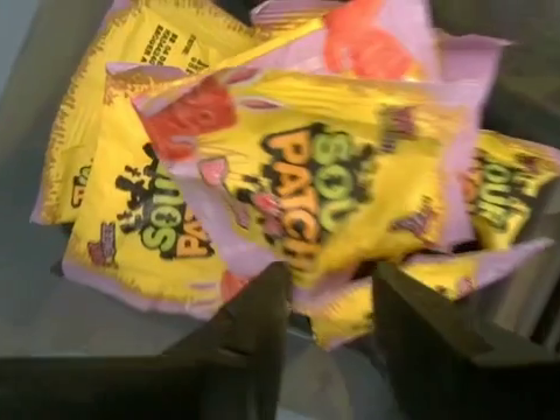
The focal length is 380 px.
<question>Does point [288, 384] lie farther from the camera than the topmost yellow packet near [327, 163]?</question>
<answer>Yes</answer>
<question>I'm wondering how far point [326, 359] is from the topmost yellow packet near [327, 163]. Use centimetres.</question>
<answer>Roughly 10.7 centimetres</answer>
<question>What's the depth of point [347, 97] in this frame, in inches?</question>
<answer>Roughly 3.9 inches</answer>
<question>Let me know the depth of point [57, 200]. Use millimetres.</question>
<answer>Roughly 115 millimetres</answer>
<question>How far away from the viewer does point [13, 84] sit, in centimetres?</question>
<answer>Roughly 13.6 centimetres</answer>
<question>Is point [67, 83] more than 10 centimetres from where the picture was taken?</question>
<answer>Yes</answer>
